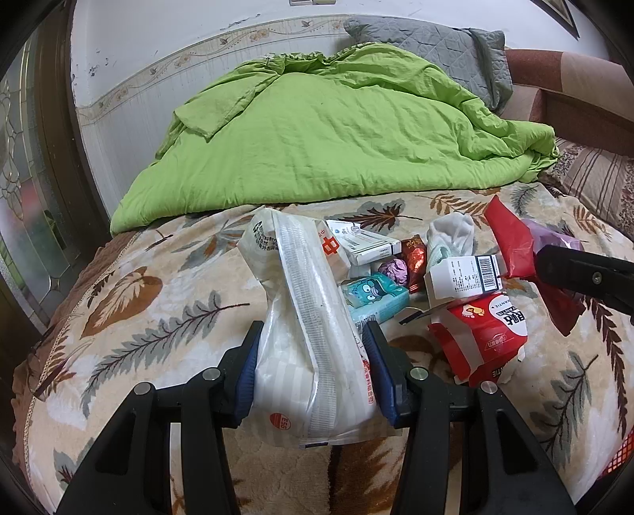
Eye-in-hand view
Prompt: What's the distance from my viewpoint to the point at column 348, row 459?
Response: Depth: 11.6 cm.

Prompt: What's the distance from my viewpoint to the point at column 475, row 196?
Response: Depth: 40.4 cm.

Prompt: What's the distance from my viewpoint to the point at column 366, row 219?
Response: Depth: 38.8 cm.

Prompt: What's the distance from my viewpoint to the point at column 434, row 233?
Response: Depth: 24.4 cm.

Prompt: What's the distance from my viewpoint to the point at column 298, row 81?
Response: Depth: 52.6 cm.

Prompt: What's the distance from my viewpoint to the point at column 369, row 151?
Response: Depth: 49.8 cm.

